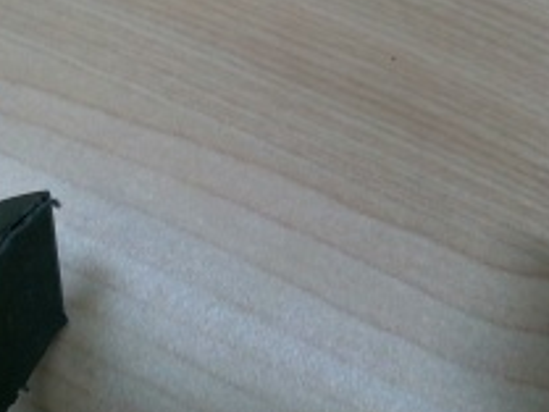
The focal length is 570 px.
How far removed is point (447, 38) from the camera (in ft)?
0.41

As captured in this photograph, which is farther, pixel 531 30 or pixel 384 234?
pixel 531 30

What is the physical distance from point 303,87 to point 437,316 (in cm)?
5.2

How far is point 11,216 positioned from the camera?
0.08 m

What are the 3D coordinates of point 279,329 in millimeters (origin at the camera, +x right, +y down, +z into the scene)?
(1, 21, 98)

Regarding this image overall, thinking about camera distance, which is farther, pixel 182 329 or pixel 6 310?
pixel 182 329

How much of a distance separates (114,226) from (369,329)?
4.9 centimetres

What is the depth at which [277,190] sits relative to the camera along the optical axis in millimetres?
108

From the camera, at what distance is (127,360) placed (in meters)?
0.10

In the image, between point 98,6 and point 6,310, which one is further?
point 98,6

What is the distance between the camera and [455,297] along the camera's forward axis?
0.10m

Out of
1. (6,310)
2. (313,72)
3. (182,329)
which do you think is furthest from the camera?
(313,72)

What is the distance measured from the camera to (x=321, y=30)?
4.88 inches

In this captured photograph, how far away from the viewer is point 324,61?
12.1 cm

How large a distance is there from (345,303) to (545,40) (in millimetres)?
75

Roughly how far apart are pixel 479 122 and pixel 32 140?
0.09 metres

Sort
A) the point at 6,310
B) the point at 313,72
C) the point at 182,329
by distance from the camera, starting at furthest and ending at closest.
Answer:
the point at 313,72 > the point at 182,329 > the point at 6,310

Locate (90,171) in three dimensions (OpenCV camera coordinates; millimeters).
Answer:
(-35, -7, 109)

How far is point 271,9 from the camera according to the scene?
126mm

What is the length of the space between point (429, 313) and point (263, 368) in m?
0.03

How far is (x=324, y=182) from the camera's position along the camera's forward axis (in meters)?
0.11

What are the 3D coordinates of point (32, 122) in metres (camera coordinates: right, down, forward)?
(-0.049, -0.017, 0.113)

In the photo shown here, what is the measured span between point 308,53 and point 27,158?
6.1cm
